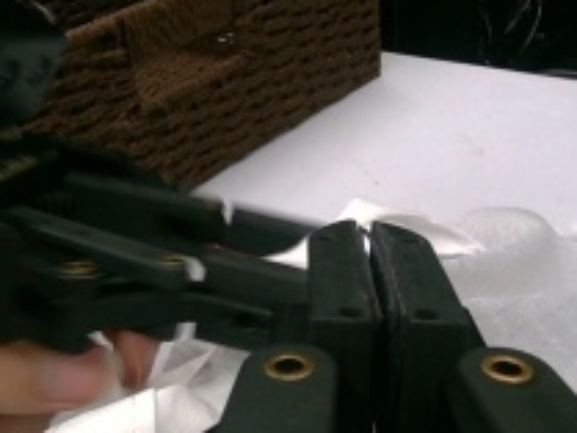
Operator: How far away does point column 443, row 326 sit from the point where this was shot? Answer in mm.
Robot: roughly 75 millimeters
Operator: From where the camera stands, is point column 12, row 241 or point column 498, row 103 closer?
Robot: point column 12, row 241
Operator: How far back from the lens is point column 407, row 166? Answer in mm.
Robot: roughly 379 millimeters
Operator: Depth reading at point column 385, row 307? Answer in mm.
Robot: roughly 86 millimeters
Operator: What distance is point column 324, row 379 from the camera at? Answer in mm.
Robot: roughly 68 millimeters
Operator: Tell me how far it is between point column 407, row 166 and point column 211, row 279. Answer in mm.
Robot: roughly 245 millimeters
Operator: If I'm looking through this camera, how far away is point column 211, row 279? Answer in mm.
Robot: roughly 158 millimeters
